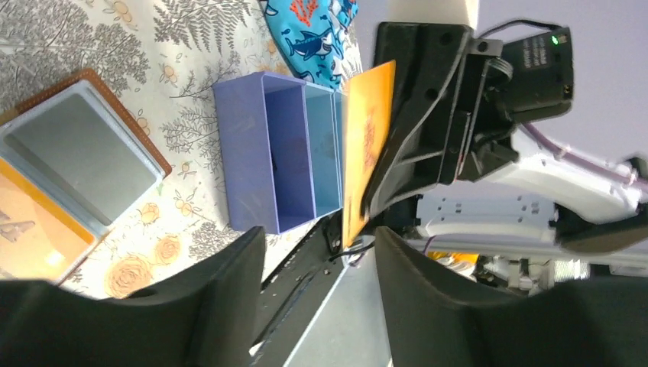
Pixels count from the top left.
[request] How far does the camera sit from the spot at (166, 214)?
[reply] 0.309 meters
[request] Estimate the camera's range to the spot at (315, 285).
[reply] 0.537 meters
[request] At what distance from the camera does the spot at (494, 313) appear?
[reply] 0.046 meters
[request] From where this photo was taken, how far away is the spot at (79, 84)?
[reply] 0.232 meters
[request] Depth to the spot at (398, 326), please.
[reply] 0.102 meters
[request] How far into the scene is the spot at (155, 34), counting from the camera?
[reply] 0.301 meters
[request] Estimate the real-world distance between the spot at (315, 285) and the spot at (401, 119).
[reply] 0.405 meters
